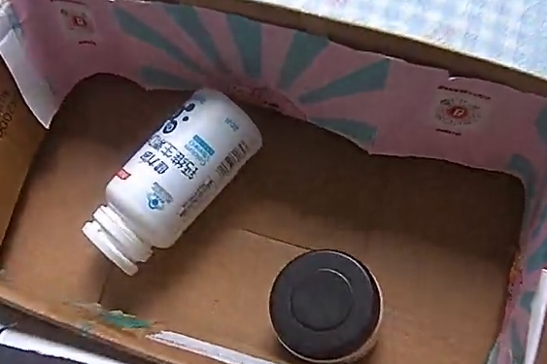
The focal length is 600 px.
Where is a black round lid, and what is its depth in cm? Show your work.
Location: (322, 295)
Edge pixels: (324, 250), (324, 362)
Size in pixels = 362 - 250 = 112 px
Real size ≈ 5.3 cm
Distance from the camera = focal length * real size / size in pixels = 600 * 5.3 / 112 = 28.4 cm
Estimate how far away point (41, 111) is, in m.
0.33
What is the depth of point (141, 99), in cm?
36.5
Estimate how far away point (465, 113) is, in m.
0.29
